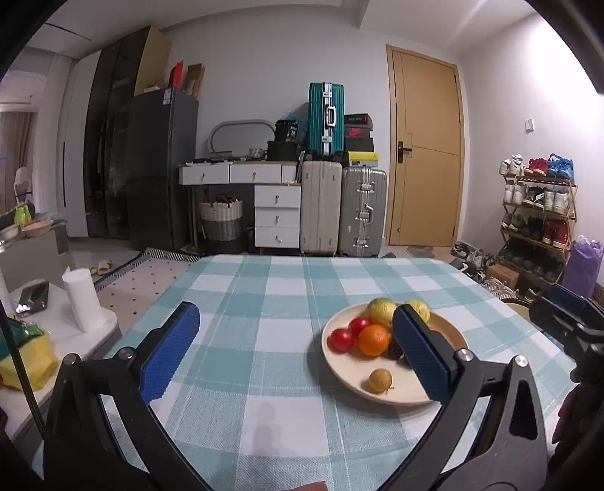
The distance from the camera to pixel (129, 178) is 1.6 metres.
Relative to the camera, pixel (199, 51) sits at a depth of 1.8 metres.
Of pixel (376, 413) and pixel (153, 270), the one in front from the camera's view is pixel (376, 413).
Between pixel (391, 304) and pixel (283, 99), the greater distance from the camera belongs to pixel (283, 99).
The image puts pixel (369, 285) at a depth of 0.5 metres.
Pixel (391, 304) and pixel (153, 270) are 1.7 metres apart.
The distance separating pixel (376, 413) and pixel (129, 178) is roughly 2.2 metres.
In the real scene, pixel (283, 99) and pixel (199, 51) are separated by 1.2 metres, point to point.
